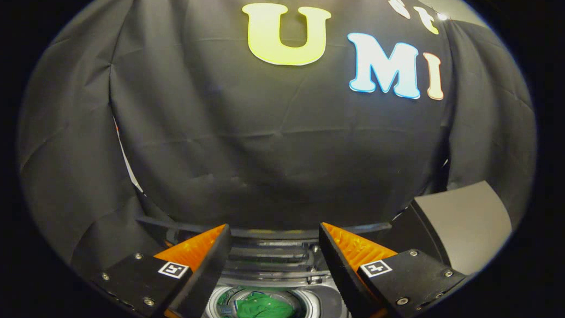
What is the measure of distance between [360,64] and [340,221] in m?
0.866

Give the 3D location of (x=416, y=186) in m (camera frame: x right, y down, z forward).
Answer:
(0.848, 0.208, 0.887)

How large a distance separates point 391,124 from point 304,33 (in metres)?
0.559

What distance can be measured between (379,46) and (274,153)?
2.249ft

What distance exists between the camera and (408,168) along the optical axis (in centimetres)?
79.2

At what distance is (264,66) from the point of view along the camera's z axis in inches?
20.63

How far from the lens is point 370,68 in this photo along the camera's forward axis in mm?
565

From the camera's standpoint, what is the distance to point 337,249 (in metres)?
0.104

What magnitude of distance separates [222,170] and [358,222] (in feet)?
2.676

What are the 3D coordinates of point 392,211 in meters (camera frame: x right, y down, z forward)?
(0.706, 0.393, 0.947)

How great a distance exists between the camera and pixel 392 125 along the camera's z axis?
26.54 inches

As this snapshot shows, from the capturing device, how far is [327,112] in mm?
632

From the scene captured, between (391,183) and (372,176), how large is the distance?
16.3 cm

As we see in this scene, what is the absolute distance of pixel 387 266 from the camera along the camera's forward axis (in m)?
0.064

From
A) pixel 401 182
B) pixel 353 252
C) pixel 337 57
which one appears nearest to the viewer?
pixel 353 252

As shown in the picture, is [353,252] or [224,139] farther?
[224,139]

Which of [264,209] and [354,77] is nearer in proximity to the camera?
[354,77]

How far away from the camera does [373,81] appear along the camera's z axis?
23.17 inches

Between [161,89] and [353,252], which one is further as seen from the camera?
[161,89]

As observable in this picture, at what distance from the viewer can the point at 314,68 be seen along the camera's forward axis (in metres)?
0.557

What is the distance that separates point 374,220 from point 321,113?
0.830 meters

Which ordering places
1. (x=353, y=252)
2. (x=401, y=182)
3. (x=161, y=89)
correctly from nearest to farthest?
(x=353, y=252) < (x=161, y=89) < (x=401, y=182)

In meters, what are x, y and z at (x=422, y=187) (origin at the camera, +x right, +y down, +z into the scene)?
(0.938, 0.229, 0.913)
